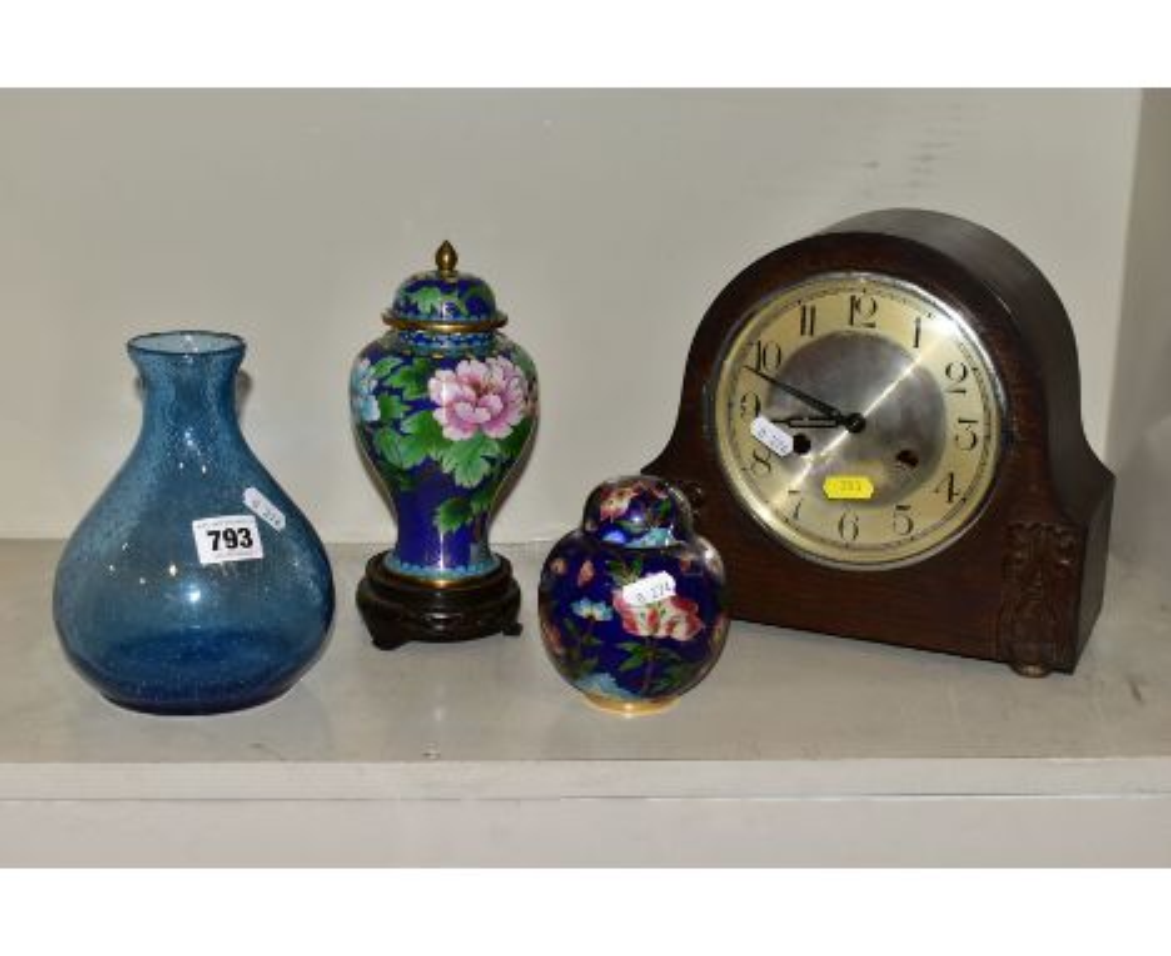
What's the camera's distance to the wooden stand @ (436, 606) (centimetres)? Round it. 133 cm
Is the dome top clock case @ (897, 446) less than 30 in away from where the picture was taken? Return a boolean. false
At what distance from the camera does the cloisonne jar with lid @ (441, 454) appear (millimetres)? 1302 mm
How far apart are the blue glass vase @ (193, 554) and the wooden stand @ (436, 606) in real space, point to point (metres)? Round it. 0.15 m
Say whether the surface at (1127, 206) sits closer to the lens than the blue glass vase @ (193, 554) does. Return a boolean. false
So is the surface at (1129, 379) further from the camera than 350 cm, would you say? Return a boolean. false
